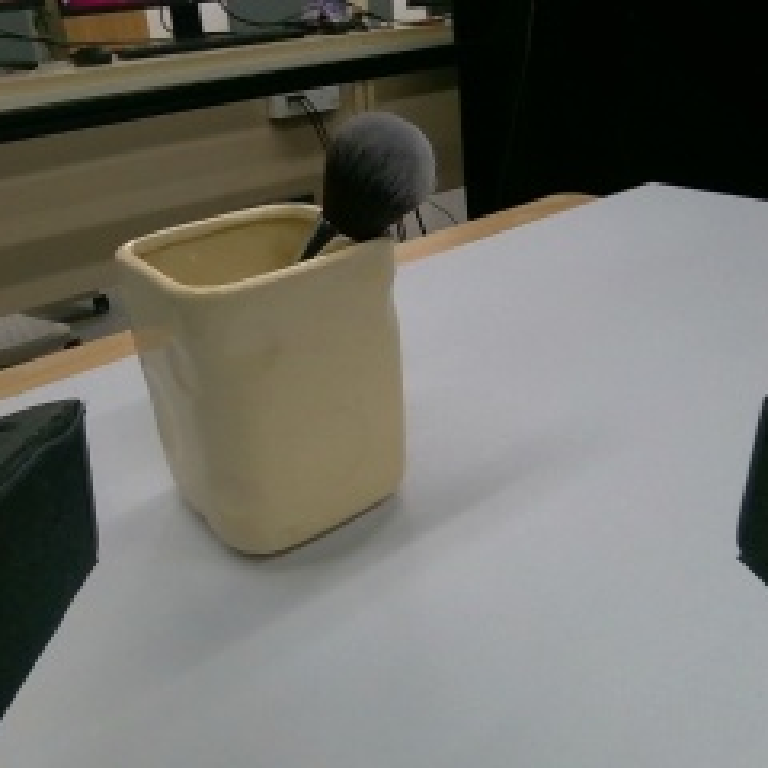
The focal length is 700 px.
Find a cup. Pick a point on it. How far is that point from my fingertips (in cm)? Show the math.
Where the fingertips would meet: at (399, 429), depth ≈ 11.4 cm
Cup: at (270, 376), depth ≈ 22.2 cm
Forward = object depth - fingertip depth = 22.2 - 11.4 = 10.8 cm
Right of the fingertips ≈ -3.2 cm
Down from the fingertips ≈ -1.0 cm
Total distance = √(forward² + right² + down²) = √(10.8² + (-3.2)² + (-1.0)²) = 11.3 cm
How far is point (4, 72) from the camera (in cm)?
138.7
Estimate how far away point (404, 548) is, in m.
0.259
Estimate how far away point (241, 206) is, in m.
1.595
